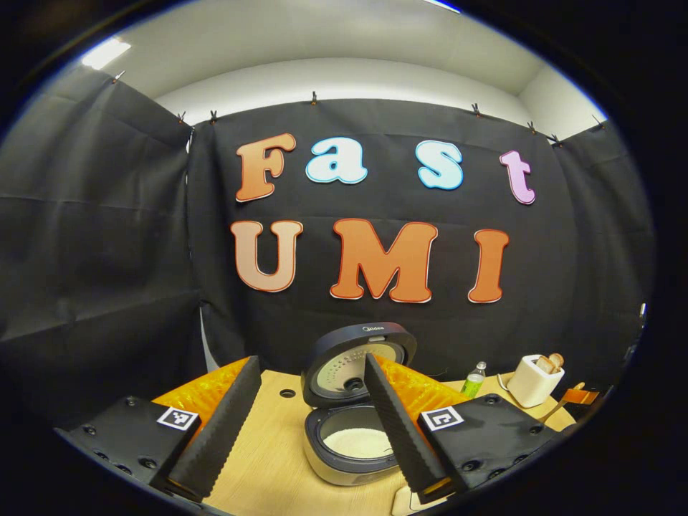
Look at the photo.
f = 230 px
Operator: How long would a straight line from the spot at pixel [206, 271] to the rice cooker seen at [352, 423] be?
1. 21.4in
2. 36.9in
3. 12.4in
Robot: 2
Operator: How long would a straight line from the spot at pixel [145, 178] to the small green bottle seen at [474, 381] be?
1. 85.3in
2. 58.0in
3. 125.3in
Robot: 2
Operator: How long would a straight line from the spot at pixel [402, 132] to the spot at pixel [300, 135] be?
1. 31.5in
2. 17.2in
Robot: 2
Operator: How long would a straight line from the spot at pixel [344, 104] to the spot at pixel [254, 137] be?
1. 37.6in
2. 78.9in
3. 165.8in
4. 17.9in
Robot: 4
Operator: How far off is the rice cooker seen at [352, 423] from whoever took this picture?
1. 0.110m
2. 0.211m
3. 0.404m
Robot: 3
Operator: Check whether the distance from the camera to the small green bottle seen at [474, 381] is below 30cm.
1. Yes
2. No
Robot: 2
